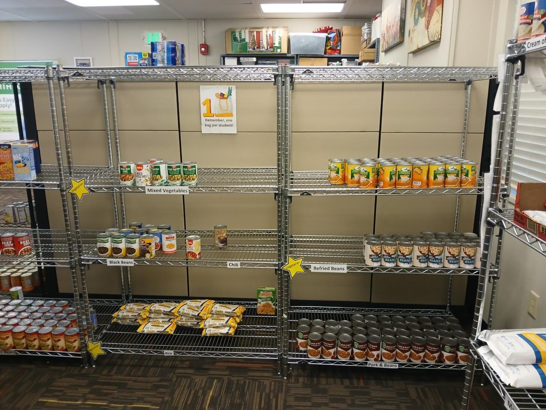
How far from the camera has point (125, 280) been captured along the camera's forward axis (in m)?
2.85

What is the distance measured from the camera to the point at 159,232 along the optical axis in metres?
2.22

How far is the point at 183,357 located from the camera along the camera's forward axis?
93.6 inches

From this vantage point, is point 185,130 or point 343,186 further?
point 185,130

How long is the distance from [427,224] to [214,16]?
5090 millimetres

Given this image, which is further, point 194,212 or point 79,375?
point 194,212

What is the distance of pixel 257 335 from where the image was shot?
2.48 metres

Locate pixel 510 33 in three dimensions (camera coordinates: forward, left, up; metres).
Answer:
(2.17, -1.37, 0.99)

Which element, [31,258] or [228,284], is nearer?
[31,258]

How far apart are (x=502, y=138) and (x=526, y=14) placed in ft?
1.30

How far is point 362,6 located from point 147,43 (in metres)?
3.74

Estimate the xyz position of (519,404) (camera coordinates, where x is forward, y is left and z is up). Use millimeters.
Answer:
(1270, -832, -672)

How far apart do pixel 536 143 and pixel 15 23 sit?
25.9ft

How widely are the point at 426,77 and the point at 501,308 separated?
1515 millimetres

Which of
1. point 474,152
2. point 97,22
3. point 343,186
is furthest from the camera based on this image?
point 97,22

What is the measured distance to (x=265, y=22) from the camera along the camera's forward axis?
247 inches

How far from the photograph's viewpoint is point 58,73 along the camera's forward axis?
2.06 m

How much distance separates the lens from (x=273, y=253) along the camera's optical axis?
99.2 inches

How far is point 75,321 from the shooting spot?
236cm

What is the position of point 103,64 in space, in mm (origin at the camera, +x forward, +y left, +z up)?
(6652, 2992, 2486)

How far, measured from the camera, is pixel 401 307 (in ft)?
9.02

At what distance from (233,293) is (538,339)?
79.6 inches

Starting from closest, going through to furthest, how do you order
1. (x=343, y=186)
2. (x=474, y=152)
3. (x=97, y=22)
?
(x=343, y=186) < (x=474, y=152) < (x=97, y=22)
